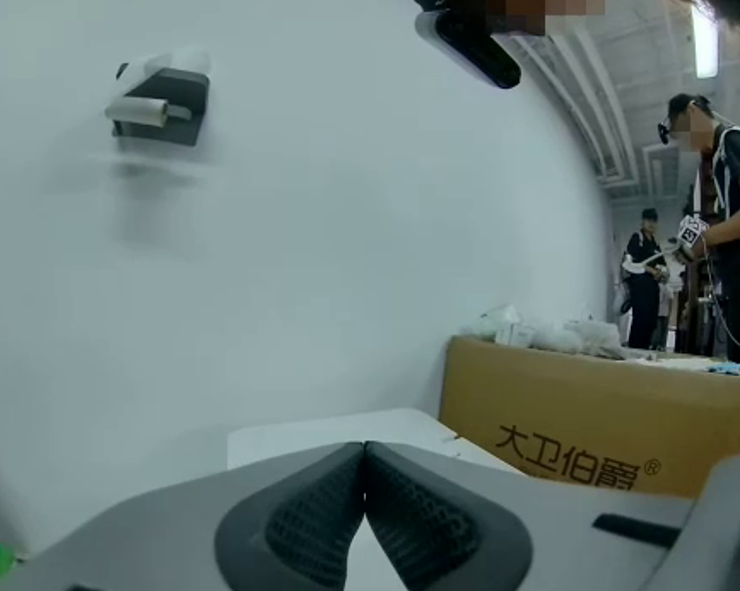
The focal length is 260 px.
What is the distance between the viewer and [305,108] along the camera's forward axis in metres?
0.59

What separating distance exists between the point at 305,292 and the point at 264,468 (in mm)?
532

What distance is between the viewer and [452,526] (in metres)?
0.05

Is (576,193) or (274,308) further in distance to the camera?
(576,193)

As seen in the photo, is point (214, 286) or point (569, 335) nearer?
point (214, 286)

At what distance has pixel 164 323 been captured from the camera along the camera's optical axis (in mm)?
432

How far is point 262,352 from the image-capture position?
0.54 meters

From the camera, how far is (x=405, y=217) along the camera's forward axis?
747 millimetres

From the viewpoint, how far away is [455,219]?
860 millimetres

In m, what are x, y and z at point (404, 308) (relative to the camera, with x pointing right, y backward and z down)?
(0.099, -0.741, 0.037)

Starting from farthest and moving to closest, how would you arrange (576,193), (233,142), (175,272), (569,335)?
(576,193)
(569,335)
(233,142)
(175,272)

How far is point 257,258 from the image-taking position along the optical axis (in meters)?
0.53

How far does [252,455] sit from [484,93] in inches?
61.72

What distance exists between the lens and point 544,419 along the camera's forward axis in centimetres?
50.9

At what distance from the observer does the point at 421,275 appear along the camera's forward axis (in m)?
0.78

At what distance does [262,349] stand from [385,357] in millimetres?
335

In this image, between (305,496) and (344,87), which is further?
(344,87)

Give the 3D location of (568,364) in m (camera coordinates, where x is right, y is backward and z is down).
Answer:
(0.453, -0.491, 0.150)

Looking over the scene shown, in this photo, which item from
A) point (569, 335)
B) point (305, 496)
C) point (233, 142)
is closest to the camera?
point (305, 496)

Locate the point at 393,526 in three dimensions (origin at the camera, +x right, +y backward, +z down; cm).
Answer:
(0.9, -7.6, 8.8)

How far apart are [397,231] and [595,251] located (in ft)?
7.52

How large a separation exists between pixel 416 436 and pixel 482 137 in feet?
3.78

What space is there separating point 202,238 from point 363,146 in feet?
1.58
